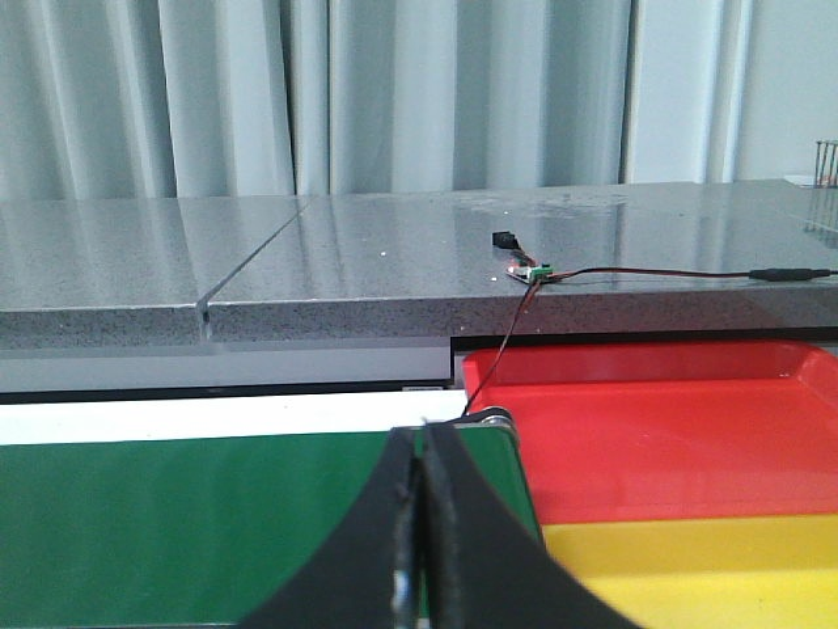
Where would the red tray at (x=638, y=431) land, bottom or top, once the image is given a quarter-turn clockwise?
bottom

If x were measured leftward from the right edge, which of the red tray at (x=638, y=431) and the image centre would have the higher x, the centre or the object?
the centre

